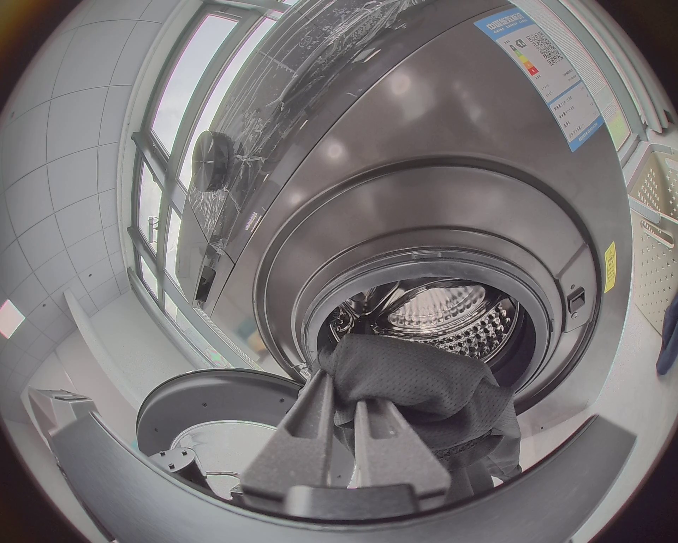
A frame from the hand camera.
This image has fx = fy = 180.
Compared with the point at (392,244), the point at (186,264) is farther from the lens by 100 mm.
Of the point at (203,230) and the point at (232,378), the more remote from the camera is the point at (232,378).
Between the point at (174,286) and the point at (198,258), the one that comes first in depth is the point at (198,258).
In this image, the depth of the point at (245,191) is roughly 145 mm.
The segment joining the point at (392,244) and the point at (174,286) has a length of 2819 mm.
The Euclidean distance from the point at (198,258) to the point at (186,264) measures 64 mm.
